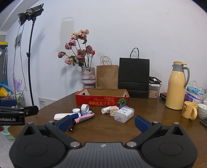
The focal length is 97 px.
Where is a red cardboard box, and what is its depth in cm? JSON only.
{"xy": [102, 100], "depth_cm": 57.5}
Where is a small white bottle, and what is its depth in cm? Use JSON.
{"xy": [105, 110], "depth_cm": 48.9}
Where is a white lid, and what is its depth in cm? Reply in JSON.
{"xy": [76, 110], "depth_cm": 49.3}
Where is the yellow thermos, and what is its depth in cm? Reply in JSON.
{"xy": [176, 86], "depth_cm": 48.3}
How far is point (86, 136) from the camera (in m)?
0.320
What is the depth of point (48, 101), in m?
1.204
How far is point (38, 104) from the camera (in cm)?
130.3
